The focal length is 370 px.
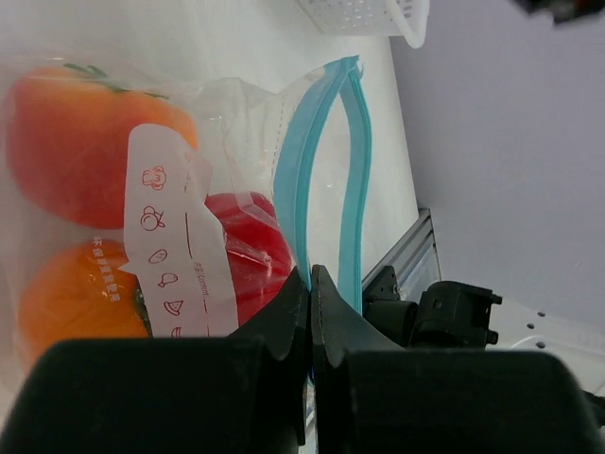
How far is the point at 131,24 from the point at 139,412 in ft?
0.894

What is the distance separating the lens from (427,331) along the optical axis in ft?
1.215

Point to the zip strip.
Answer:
(312, 143)

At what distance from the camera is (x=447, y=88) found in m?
0.585

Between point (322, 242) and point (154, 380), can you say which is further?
point (322, 242)

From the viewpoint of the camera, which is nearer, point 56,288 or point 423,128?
point 56,288

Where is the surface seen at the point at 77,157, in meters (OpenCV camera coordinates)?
(-0.112, -0.034, 0.178)

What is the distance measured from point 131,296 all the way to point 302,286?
10.6 cm

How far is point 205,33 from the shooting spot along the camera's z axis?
285 mm

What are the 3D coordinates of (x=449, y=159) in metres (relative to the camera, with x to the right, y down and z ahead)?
(0.243, -0.116, 0.628)

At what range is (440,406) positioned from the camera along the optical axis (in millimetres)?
30

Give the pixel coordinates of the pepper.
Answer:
(250, 246)

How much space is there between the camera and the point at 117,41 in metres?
0.230

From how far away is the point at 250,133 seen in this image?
31.4 centimetres

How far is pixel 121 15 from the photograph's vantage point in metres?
0.232

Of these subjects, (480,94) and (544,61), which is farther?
(480,94)

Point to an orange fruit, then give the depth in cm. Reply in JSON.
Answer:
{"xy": [85, 143], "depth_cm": 17.7}

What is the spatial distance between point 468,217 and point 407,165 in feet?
0.484

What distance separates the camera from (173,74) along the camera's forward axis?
0.857ft

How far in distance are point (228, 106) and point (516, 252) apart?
55.5 centimetres
